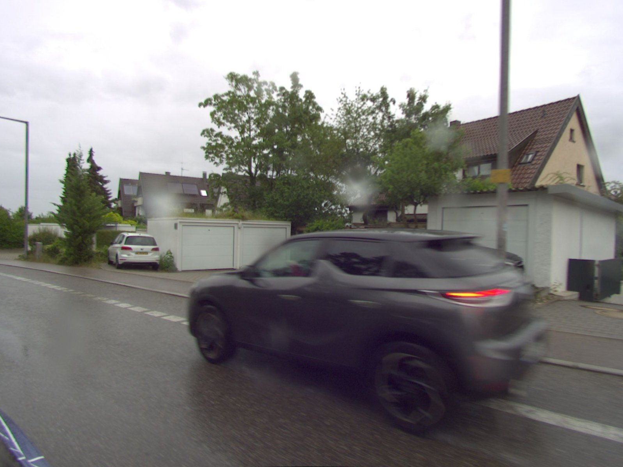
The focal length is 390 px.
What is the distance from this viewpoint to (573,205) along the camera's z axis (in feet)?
31.4

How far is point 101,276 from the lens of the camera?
1381cm

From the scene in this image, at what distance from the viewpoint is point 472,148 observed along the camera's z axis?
11.0m

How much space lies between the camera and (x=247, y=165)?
2886 cm

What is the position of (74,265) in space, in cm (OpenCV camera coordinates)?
(-1114, 149, 1825)

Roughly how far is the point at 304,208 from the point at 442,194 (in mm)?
11247

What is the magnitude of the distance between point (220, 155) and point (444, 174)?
1782 cm

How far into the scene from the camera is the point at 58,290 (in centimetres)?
1097

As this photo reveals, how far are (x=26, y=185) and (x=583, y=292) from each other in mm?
27969

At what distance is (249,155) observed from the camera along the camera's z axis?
22821mm

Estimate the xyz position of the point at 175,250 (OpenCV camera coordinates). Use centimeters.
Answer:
(-623, 74, 1770)

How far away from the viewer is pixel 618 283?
219 centimetres

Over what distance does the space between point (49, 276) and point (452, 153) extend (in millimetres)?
14854

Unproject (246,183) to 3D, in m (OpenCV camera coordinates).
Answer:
(-4.55, -3.36, 26.98)

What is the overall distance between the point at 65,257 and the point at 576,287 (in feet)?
72.7

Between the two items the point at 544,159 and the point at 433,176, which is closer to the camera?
the point at 433,176

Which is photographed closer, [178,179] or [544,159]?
[544,159]

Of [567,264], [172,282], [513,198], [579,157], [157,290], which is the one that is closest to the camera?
[567,264]

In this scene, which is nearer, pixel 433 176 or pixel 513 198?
pixel 513 198

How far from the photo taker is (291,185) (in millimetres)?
25164

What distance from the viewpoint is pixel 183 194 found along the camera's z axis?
183ft

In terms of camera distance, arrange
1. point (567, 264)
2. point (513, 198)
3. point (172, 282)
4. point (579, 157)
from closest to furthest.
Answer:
point (567, 264), point (513, 198), point (172, 282), point (579, 157)

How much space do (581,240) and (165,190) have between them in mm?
52882
